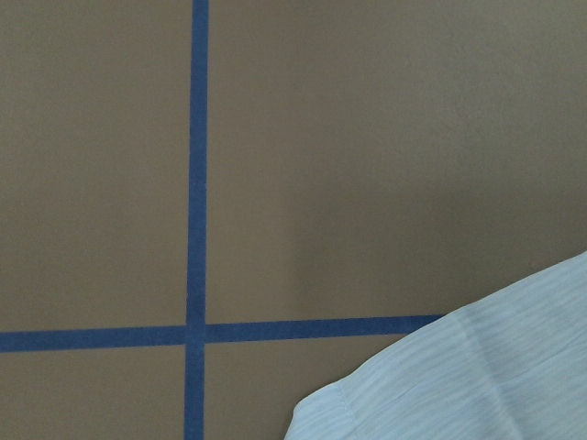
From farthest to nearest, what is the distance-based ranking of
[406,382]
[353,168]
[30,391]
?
[353,168], [406,382], [30,391]

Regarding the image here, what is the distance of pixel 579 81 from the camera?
302 millimetres

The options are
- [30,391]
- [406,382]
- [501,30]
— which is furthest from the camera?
[501,30]

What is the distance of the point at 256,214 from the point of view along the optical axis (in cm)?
24.5

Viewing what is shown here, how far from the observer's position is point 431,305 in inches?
9.90

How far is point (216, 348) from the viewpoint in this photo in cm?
22.7

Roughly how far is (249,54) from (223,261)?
0.423ft

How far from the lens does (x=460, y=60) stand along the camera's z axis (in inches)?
11.35

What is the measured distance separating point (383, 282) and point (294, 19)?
0.574ft

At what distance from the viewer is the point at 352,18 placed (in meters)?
0.281

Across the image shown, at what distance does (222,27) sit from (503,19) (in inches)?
7.78

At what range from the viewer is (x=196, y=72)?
0.837 feet

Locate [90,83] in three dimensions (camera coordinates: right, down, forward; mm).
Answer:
(-116, -79, 243)

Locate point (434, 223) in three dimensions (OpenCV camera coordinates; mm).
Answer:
(86, 0, 262)

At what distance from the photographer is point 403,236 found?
10.11 inches

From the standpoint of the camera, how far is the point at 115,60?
24.9cm

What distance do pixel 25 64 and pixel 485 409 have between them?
1.066 ft

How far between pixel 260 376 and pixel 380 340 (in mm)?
70

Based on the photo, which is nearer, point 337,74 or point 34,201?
point 34,201

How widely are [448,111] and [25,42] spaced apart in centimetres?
25.9

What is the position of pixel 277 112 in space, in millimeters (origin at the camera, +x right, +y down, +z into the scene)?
(-10, -67, 259)
